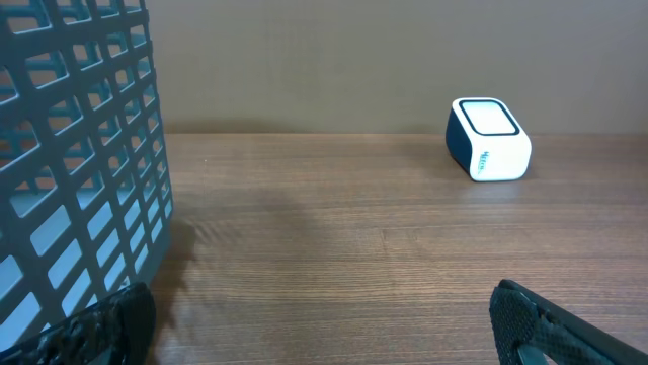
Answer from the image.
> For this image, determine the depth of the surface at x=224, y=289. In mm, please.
308 mm
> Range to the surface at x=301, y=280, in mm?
318 mm
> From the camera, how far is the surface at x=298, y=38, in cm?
53.7 cm
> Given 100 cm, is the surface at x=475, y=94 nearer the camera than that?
Yes
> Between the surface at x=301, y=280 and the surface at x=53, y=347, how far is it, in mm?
264 mm
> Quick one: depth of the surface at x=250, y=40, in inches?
21.2 in
